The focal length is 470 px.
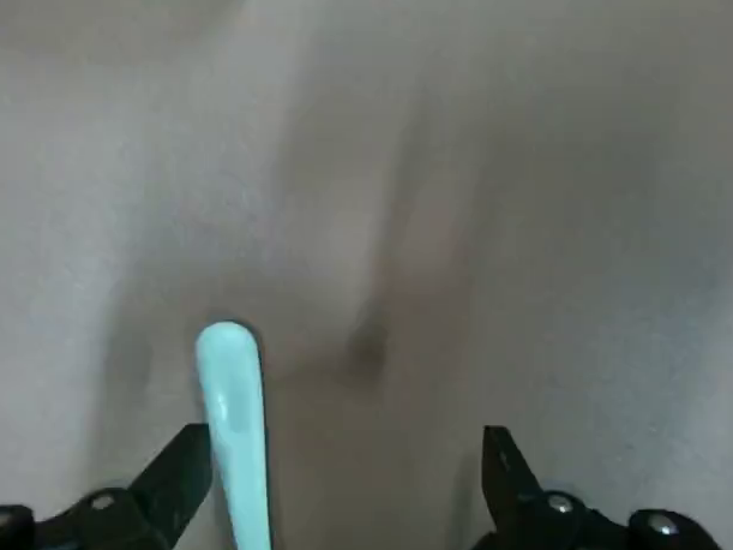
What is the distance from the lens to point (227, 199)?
0.160 meters

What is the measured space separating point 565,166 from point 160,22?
0.143 meters

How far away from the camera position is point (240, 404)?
16.5cm

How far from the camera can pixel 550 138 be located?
16.0 centimetres

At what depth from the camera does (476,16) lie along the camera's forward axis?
0.153 metres

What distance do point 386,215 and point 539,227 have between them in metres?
0.054

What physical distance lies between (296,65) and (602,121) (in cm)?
10.6

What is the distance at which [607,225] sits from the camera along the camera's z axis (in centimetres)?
16.5

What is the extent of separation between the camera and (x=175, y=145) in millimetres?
156

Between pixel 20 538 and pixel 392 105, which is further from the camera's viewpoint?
pixel 392 105

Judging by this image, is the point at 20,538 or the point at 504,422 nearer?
the point at 20,538

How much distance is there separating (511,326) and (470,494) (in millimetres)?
69

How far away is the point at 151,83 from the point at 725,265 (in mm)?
212

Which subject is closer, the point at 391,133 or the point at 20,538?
the point at 20,538

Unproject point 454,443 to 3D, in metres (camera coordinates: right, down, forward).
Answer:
(0.033, 0.064, 0.175)

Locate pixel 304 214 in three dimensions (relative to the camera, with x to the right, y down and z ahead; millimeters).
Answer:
(-21, -21, 161)

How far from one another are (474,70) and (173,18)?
0.099 metres

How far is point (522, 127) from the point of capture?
0.159 m

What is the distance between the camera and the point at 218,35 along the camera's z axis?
0.152 m

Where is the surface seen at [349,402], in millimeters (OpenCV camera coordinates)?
(-6, 47, 172)

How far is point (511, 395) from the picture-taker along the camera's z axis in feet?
0.569
